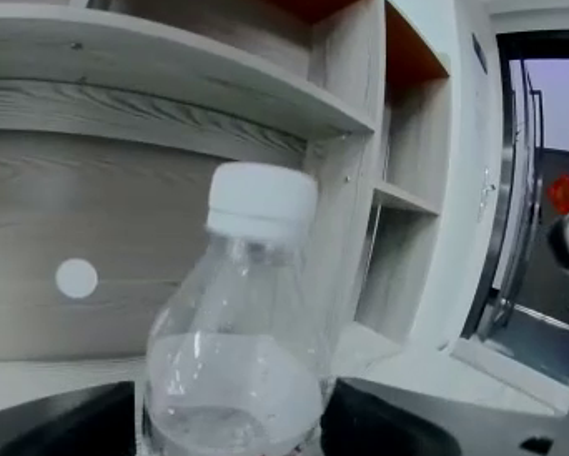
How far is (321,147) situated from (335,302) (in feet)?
0.697

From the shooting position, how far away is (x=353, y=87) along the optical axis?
31.9 cm

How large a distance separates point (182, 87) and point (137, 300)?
0.255m

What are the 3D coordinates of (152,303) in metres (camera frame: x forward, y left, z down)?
(0.286, 0.171, 0.098)

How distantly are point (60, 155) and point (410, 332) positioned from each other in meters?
0.634

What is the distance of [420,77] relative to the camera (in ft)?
1.535

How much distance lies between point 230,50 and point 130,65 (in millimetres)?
86

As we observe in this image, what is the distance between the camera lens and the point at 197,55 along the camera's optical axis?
0.167 meters

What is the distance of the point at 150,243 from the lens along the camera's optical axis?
10.93 inches

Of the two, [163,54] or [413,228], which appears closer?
[163,54]

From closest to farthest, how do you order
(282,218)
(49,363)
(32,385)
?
1. (282,218)
2. (32,385)
3. (49,363)

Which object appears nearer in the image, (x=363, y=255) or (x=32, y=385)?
(x=32, y=385)

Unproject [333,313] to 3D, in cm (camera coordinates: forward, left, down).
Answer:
(31.5, -6.6, 10.9)

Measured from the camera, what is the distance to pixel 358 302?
56.9cm

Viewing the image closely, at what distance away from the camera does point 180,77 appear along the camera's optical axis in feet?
0.660

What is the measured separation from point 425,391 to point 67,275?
524 millimetres

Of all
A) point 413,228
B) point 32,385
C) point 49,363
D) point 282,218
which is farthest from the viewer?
point 413,228

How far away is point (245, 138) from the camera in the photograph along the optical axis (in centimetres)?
31.7

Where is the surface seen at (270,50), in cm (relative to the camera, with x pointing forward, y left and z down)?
(34.2, 1.1, -26.3)

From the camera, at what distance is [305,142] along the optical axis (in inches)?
14.88

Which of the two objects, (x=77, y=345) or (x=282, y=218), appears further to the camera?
(x=77, y=345)

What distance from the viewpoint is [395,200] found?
0.385m

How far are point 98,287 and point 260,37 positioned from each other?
0.407 meters
